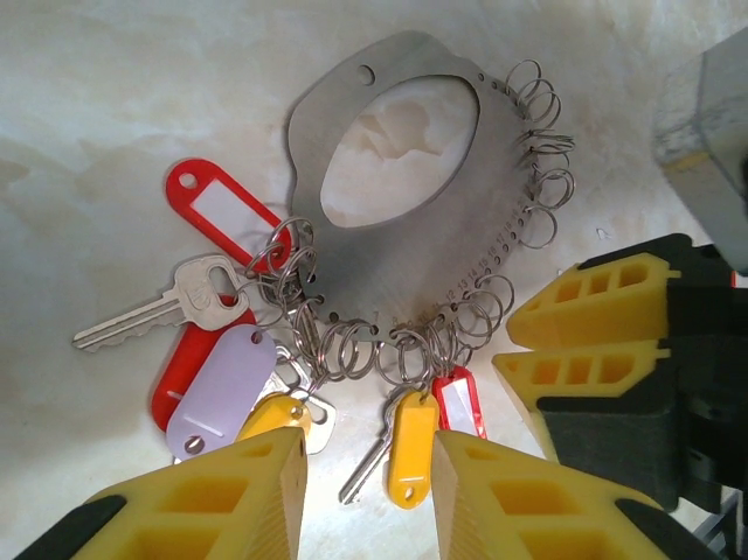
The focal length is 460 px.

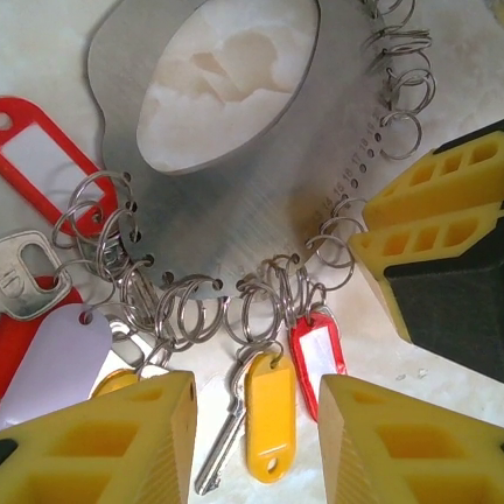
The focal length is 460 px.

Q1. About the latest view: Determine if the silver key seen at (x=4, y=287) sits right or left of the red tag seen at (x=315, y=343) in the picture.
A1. Left.

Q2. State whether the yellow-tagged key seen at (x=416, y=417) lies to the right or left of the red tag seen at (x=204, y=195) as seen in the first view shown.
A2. Right.

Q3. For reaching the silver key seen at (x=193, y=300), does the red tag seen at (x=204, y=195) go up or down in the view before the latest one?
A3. Down.

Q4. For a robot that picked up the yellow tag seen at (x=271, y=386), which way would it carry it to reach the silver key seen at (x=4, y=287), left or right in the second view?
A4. Left.

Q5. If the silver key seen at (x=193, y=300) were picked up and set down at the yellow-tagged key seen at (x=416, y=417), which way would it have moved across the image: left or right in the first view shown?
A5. Right.

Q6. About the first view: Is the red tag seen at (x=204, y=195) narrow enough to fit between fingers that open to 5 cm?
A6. Yep.

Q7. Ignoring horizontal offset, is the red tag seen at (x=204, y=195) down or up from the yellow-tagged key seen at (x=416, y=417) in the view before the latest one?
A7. Up.

